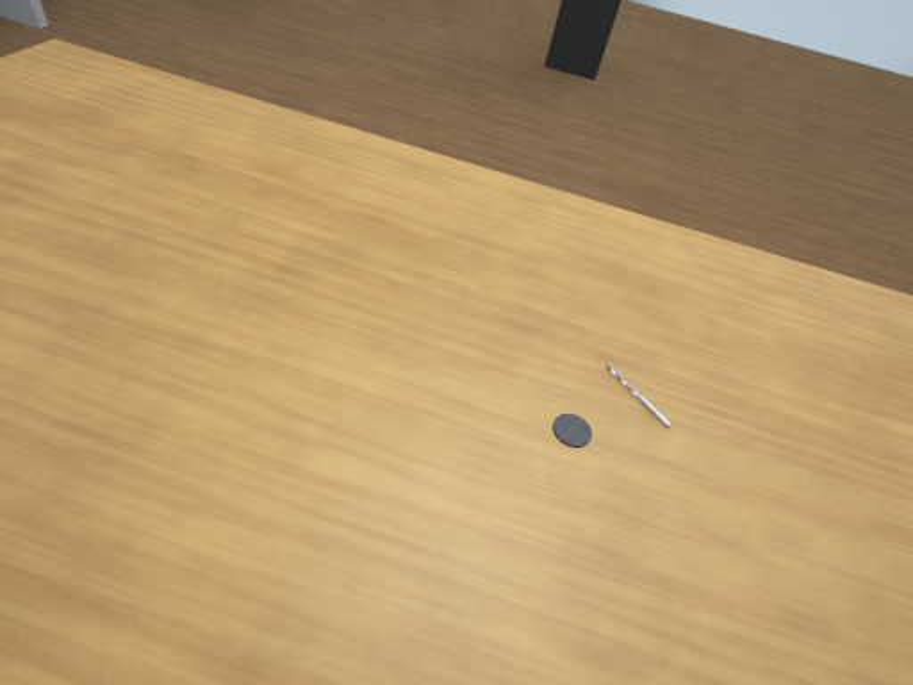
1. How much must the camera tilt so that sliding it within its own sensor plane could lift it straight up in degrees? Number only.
45
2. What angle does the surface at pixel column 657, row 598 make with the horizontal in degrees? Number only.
0
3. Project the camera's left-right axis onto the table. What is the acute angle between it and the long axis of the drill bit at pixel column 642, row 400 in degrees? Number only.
56
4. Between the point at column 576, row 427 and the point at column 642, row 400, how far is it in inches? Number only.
2.1
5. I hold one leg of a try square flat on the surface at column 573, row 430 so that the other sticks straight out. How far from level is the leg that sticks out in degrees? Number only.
90
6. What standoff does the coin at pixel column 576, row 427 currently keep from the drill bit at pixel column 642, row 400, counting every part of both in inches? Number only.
1.7
